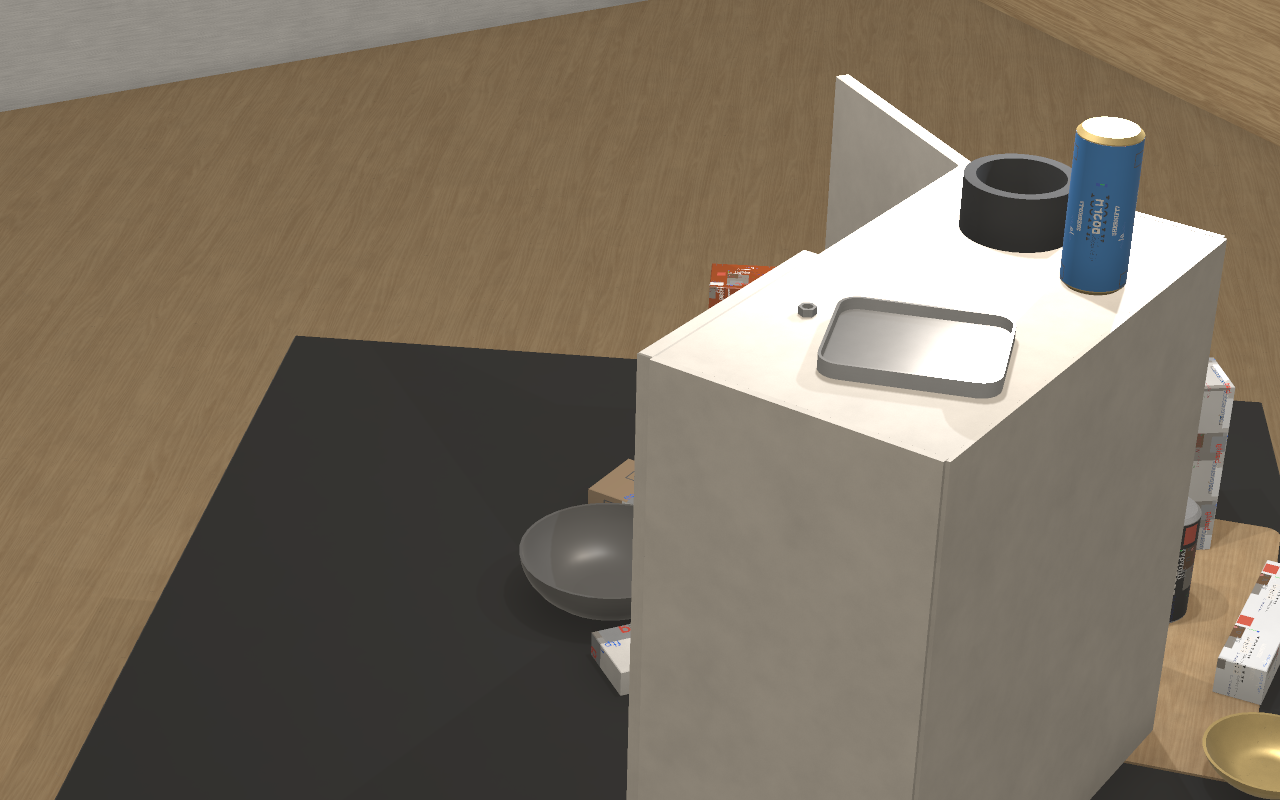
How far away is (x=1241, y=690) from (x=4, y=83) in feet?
12.282

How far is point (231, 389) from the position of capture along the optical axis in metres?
4.231

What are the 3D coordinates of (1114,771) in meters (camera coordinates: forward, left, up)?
(2.196, -0.433, -0.339)

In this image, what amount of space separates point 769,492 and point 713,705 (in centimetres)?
21.4

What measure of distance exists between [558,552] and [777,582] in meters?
0.691

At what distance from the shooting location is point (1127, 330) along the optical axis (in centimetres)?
188.5

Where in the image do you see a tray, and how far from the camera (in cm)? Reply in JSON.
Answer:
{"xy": [917, 347], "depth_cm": 182.1}

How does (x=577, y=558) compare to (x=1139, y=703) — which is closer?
(x=1139, y=703)

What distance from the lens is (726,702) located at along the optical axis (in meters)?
1.890

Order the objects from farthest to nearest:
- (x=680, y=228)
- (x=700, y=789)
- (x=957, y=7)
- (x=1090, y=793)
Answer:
(x=957, y=7) → (x=680, y=228) → (x=1090, y=793) → (x=700, y=789)

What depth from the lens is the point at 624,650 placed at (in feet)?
7.574

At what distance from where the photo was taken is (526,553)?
2.432 metres

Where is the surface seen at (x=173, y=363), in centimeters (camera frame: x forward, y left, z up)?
(431.3, 83.5, 6.5)

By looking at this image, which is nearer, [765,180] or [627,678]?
[627,678]

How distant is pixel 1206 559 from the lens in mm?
2523

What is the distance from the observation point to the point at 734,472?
1.792 meters

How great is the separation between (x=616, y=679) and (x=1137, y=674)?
1.596 ft

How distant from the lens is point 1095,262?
1.896 meters
